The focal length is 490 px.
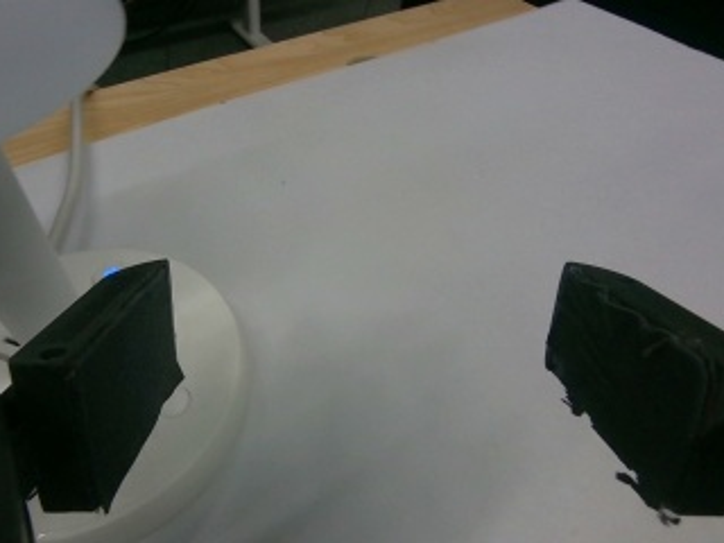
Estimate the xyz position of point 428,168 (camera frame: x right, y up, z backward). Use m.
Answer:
(0.040, 0.064, -0.310)

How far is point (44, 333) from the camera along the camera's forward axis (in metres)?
0.067

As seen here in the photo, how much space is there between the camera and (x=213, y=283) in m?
0.233

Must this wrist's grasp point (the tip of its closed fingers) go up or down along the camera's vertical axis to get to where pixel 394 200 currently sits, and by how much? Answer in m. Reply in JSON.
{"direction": "up", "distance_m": 0.049}

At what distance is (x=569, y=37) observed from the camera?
1.485ft

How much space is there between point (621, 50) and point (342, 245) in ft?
1.134

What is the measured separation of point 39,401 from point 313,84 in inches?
13.25

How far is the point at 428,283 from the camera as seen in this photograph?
24.9 centimetres

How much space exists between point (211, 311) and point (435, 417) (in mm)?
100

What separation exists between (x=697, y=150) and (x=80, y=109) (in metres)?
0.415

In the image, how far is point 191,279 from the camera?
0.643ft

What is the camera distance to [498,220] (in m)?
0.285

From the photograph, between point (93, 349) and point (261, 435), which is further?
point (261, 435)

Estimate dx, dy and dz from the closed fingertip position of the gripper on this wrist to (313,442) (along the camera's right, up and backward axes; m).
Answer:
(-0.018, -0.059, -0.075)

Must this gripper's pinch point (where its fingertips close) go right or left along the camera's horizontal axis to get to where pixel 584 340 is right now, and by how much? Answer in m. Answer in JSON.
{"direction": "right", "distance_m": 0.040}

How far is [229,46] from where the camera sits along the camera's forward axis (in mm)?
1629

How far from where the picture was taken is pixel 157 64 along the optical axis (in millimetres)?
1518

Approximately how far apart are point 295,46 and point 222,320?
0.324 metres

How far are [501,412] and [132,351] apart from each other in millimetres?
167

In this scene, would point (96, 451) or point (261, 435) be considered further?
point (261, 435)

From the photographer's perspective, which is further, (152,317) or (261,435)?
(261,435)

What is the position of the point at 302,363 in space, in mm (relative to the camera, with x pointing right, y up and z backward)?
(-26, -40, -211)

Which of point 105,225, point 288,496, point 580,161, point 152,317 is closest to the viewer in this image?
point 152,317

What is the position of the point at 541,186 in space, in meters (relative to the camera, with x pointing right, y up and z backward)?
(0.108, 0.052, -0.309)

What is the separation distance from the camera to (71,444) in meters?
0.063

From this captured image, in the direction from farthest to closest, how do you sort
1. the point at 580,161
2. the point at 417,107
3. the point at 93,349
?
1. the point at 417,107
2. the point at 580,161
3. the point at 93,349

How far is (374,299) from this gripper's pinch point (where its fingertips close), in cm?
12.4
